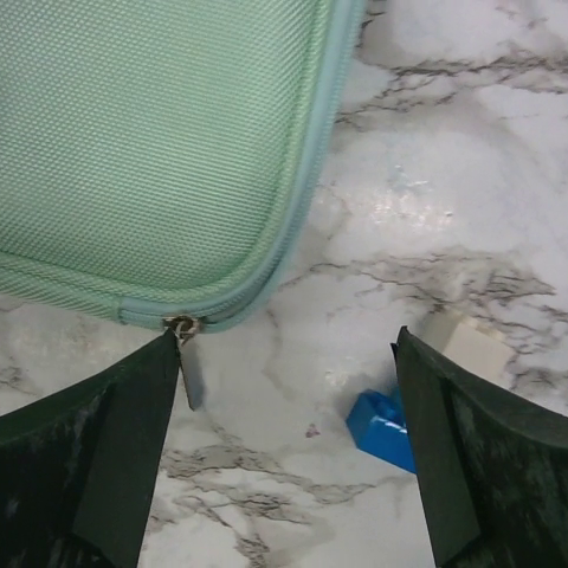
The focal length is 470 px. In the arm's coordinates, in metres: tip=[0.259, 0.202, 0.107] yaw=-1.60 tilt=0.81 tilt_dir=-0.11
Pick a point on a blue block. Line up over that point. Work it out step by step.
Blue block: pixel (376, 425)
Going straight down, the gripper lands at: (279, 312)
Offset right in the picture ≈ 0.045 m
Offset up in the picture ≈ -0.053 m
Picture right, in the arm's axes = (cos(yaw), sin(yaw)) = (cos(-1.60), sin(-1.60)) = (-0.029, -1.000)
Picture up, in the arm's axes = (-sin(yaw), cos(yaw)) = (1.000, -0.029)
Move = offset right × picture right + offset up × picture up = 0.045 × (-0.029, -1.000) + (-0.053) × (1.000, -0.029) = (-0.054, -0.043) m
New position = tip + move = (0.259, 0.202) + (-0.054, -0.043) = (0.205, 0.159) m
Distance to move = √((-0.054)² + (-0.043)²) = 0.069 m
Lined up before the move (within 0.02 m)? 0.069 ≥ 0.02, so no
